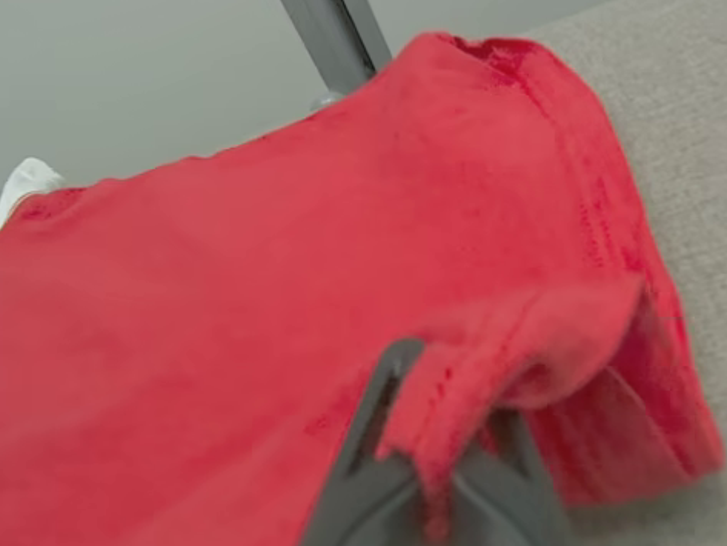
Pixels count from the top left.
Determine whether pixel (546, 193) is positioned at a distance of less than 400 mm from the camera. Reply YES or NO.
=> YES
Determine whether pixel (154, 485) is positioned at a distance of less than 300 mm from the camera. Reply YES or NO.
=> YES
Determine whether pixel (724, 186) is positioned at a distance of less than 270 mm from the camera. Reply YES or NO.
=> YES
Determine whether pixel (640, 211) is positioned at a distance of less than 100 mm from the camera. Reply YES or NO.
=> NO
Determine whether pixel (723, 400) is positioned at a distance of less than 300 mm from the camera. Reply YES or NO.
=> YES
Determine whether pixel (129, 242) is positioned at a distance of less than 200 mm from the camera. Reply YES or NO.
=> NO
